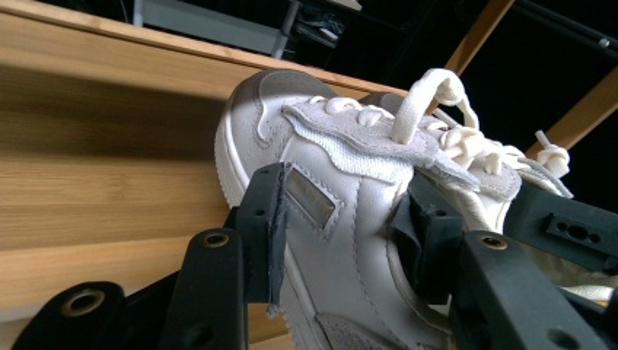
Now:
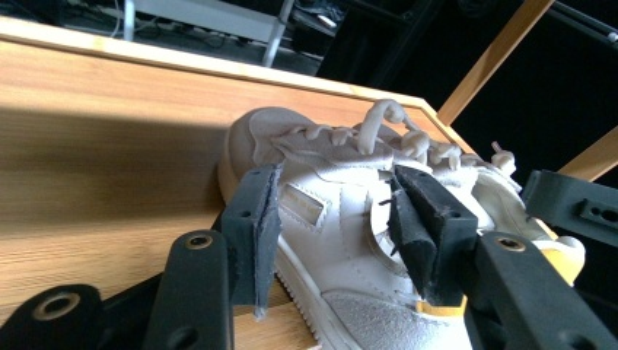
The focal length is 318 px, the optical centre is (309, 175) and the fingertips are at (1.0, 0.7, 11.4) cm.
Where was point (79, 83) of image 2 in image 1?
[75, 52]
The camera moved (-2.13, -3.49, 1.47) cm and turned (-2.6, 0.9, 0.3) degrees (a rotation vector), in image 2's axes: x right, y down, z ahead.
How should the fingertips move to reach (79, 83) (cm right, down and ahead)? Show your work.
In image 1: (75, 52)
Lens distortion: small
Without the rotation = (75, 52) rotated by (2.6, -0.9, -0.3) degrees = (62, 35)
Shift in y = 35 - 83 = -48 px
Pixels from centre = 35 - 175 = -140 px
Depth = (focal length × move down - pixels from centre × move ahead) / shift = (318 × (-3.49) - (-140) × 1.47) / (-48) = (-1109.82 - (-205.8)) / (-48) = -904.02 / (-48) = 18.8 cm
Right of the camera ≈ -13.8 cm
Down from the camera ≈ -5.5 cm
Offset = (right, down, depth) - fingertips = (-13.8, -5.5, 18.8) - (1.0, 0.7, 11.4) = (-14.8, -6.2, 7.4) cm
Between the fingers? no
